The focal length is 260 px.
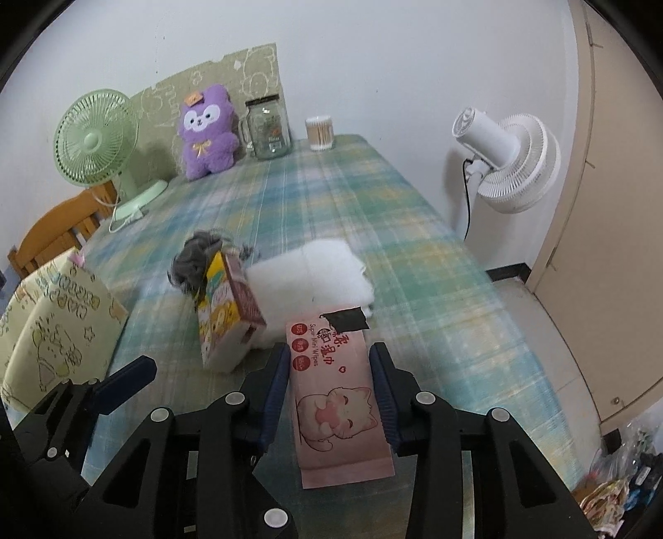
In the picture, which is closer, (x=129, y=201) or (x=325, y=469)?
(x=325, y=469)

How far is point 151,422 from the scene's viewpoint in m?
0.058

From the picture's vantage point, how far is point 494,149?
1.407ft

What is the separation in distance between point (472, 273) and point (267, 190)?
30.5cm

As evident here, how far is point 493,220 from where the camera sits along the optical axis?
0.828 metres

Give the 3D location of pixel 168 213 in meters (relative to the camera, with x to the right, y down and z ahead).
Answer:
(-0.286, -0.129, 0.378)

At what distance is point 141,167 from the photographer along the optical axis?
514 mm

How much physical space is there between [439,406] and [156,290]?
0.919ft

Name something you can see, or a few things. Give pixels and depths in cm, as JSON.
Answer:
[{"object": "tissue pack", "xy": [224, 315], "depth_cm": 14.1}]

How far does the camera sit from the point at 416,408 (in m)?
0.072

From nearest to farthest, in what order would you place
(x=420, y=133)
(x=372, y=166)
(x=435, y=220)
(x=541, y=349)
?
(x=435, y=220)
(x=372, y=166)
(x=420, y=133)
(x=541, y=349)

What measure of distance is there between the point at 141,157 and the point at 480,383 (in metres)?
0.824

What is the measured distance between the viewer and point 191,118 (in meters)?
0.414

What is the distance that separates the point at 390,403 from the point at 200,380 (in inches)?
5.51

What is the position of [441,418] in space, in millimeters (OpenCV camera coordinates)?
(34, 40, 65)

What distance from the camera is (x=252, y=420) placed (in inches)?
2.82

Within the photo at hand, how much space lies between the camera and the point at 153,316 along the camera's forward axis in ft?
0.678

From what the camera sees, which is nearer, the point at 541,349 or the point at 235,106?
the point at 235,106
